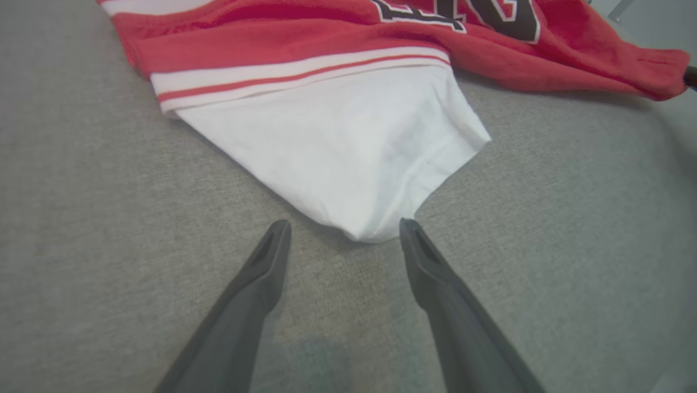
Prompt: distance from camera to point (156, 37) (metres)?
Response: 0.126 metres

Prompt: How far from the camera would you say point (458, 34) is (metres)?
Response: 0.168 metres

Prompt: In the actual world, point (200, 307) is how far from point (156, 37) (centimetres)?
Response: 12.3 centimetres

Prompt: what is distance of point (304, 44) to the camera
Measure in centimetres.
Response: 14.9 centimetres

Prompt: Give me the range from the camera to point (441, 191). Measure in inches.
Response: 5.3 inches

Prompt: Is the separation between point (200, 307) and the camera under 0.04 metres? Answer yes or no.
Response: no

